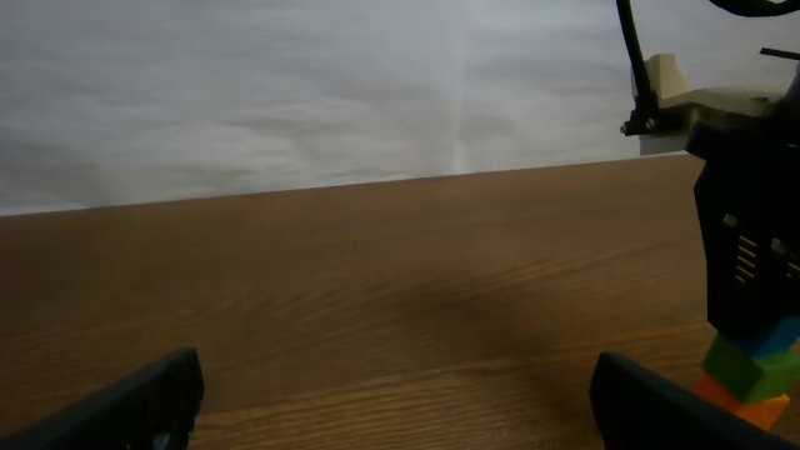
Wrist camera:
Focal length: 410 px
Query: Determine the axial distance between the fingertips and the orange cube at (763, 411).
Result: 0.092 m
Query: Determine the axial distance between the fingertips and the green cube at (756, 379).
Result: 0.090 m
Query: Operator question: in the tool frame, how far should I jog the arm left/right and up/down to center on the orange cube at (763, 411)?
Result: Right: 0.196 m, down: 0.113 m
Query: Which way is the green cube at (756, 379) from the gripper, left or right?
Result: Right
